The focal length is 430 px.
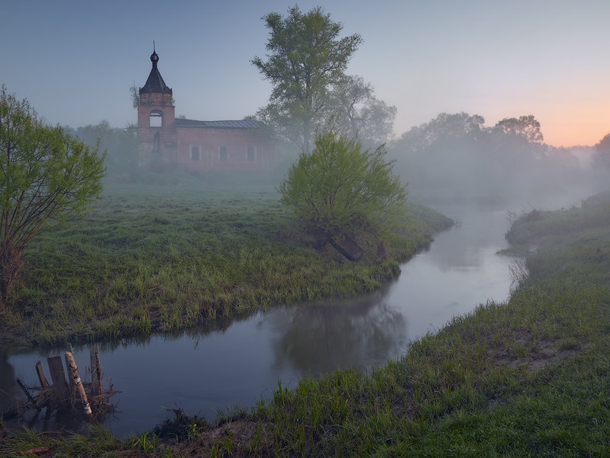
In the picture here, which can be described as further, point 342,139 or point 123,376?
point 342,139

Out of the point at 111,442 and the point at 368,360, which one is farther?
the point at 368,360

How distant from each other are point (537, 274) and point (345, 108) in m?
38.8

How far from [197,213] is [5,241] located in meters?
10.1

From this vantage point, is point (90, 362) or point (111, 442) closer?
point (111, 442)

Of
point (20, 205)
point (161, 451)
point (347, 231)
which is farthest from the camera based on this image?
point (347, 231)

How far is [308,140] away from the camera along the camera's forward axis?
1433 inches

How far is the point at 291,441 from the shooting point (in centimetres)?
604

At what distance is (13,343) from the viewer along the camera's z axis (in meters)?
10.1

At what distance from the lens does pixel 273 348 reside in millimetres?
10497

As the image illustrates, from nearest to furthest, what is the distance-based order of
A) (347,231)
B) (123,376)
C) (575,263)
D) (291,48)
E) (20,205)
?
(123,376)
(20,205)
(575,263)
(347,231)
(291,48)

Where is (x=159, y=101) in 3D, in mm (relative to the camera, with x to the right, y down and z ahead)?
(-14645, -12822, 43237)

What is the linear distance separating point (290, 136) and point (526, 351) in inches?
1455

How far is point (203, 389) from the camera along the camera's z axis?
8.43m

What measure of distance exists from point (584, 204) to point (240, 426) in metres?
35.7

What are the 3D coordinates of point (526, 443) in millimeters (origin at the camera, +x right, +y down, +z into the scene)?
(2455, 2379, 4741)

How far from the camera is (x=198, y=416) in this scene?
23.1 feet

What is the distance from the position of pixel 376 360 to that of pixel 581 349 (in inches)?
156

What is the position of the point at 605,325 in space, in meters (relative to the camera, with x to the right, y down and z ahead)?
(5.77, 1.85, 8.18)

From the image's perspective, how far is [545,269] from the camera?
15.0m

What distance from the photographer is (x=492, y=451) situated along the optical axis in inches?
182

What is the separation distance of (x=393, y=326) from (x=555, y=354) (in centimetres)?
474

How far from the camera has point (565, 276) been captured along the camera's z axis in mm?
12980
